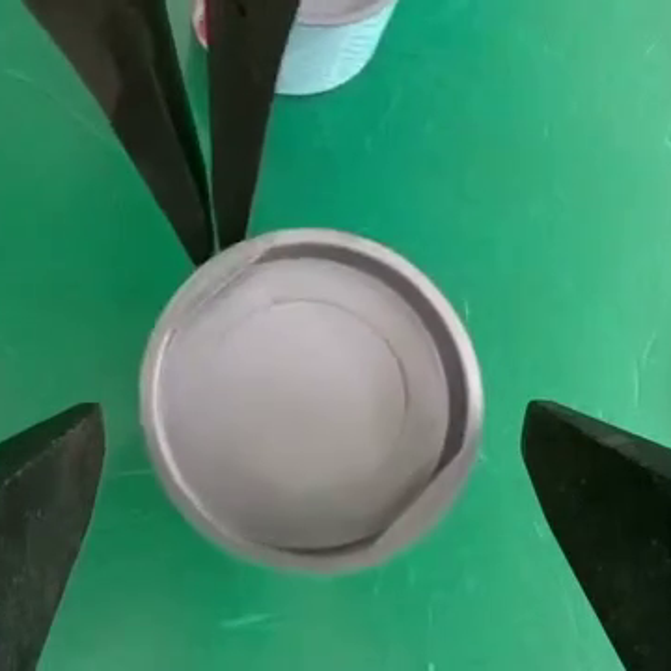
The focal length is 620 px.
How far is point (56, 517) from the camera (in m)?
0.087
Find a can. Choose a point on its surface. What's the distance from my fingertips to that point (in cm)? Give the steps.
Where the fingertips would meet: pixel (329, 440), depth ~ 10.9 cm
Can: pixel (314, 403), depth ~ 11.2 cm
Forward = object depth - fingertip depth = 11.2 - 10.9 = 0.3 cm
Right of the fingertips ~ -0.2 cm
Down from the fingertips ~ -0.6 cm
Total distance = sqrt(forward**2 + right**2 + down**2) = sqrt(0.3**2 + (-0.2)**2 + (-0.6)**2) = 0.7 cm
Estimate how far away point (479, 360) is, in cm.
17.5
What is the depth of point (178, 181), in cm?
10.6
